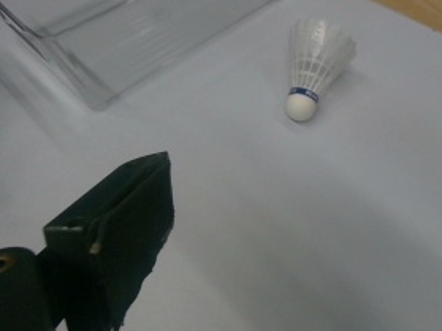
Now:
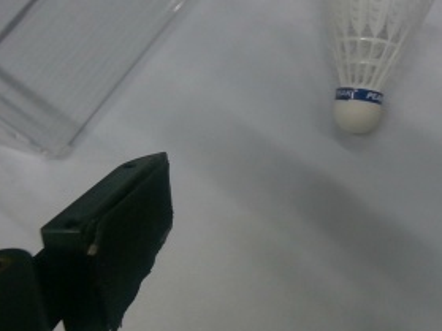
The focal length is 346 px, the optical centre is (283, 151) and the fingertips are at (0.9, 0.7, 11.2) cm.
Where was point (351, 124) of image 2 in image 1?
[295, 112]
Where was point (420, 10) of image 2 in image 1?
[343, 50]
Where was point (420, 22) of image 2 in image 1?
[346, 63]
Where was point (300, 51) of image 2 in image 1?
[272, 75]
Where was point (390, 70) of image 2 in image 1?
[322, 83]
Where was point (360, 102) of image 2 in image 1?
[302, 96]
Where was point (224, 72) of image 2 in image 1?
[220, 79]
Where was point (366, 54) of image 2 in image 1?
[308, 68]
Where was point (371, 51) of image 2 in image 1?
[311, 67]
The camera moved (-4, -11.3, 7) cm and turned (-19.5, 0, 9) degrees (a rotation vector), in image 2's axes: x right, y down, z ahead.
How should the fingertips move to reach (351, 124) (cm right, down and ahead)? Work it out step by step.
In image 1: (295, 112)
Lens distortion: small
Corrected for the turn = (295, 112) rotated by (19.5, 0, -9) degrees = (279, -18)
Parallax in y = -18 - 124 = -142 px
Pixels from centre = -18 - 151 = -169 px
Depth = (focal length · move down - pixels from centre · move ahead) / parallax = (346 · (-11.3) - (-169) · 7) / (-142) = (-3909.8 - (-1183)) / (-142) = -2726.8 / (-142) = 19.2 cm
Right of the camera = (x - centre x) · depth / focal length = (351 - 283) · 19.2 / 346 = 3.8 cm
Down from the camera = (y - centre y) · depth / focal length = (124 - 151) · 19.2 / 346 = -1.5 cm
Offset = (right, down, depth) - fingertips = (3.8, -1.5, 19.2) - (0.9, 0.7, 11.2) = (2.9, -2.2, 8.0) cm
Between the fingers? no
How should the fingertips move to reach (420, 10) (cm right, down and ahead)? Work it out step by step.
In image 1: (343, 50)
Lens distortion: small
Corrected for the turn = (343, 50) rotated by (19.5, 0, -9) degrees = (324, -108)
Parallax in y = -108 - 10 = -118 px
Pixels from centre = -108 - 151 = -259 px
Depth = (focal length · move down - pixels from centre · move ahead) / parallax = (346 · (-11.3) - (-259) · 7) / (-118) = (-3909.8 - (-1813)) / (-118) = -2096.8 / (-118) = 17.8 cm
Right of the camera = (x - centre x) · depth / focal length = (420 - 283) · 17.8 / 346 = 7.0 cm
Down from the camera = (y - centre y) · depth / focal length = (10 - 151) · 17.8 / 346 = -7.3 cm
Offset = (right, down, depth) - fingertips = (7.0, -7.3, 17.8) - (0.9, 0.7, 11.2) = (6.1, -8.0, 6.6) cm
Between the fingers? no
